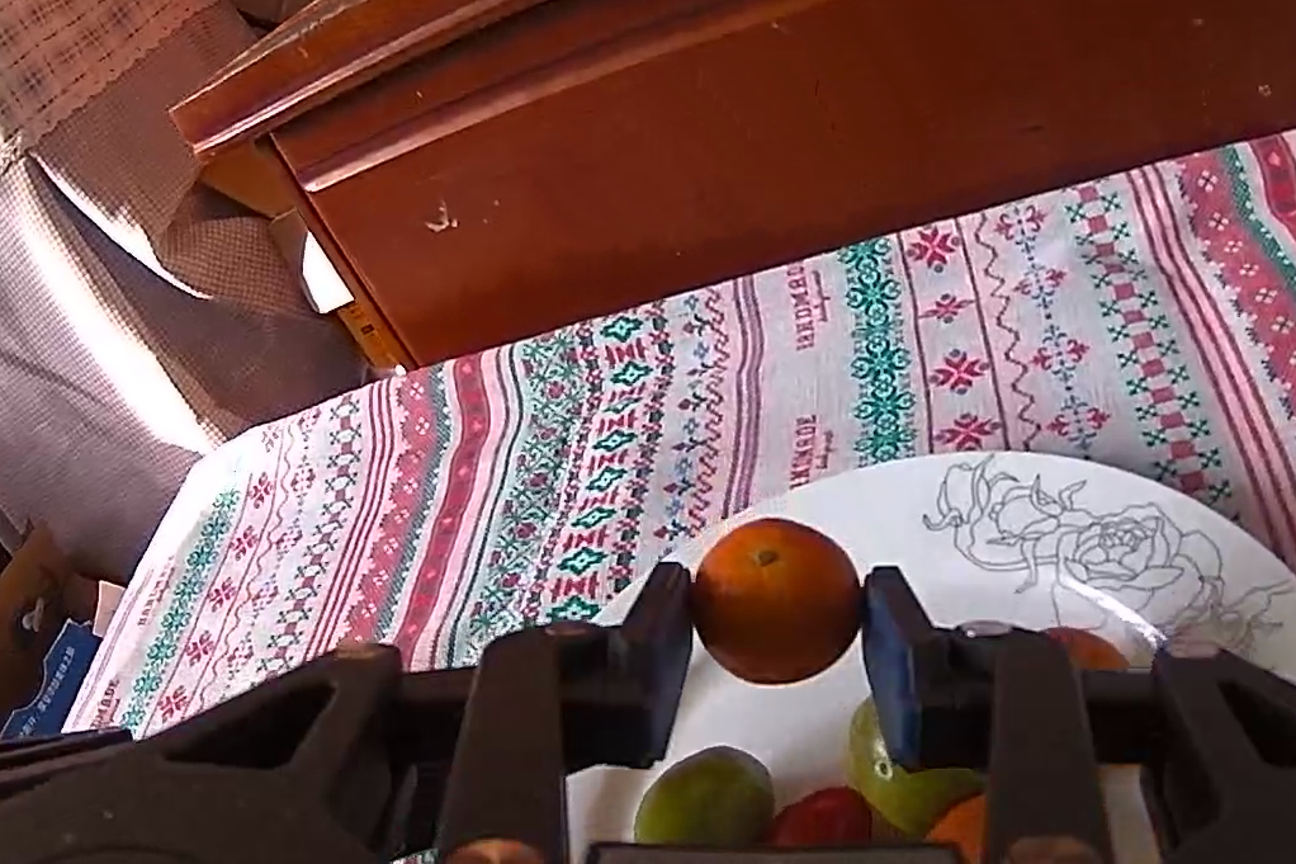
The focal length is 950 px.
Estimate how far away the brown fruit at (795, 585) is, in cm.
13.5
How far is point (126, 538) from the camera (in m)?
0.565
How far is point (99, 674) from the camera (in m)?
0.333
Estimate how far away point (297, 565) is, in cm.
34.6
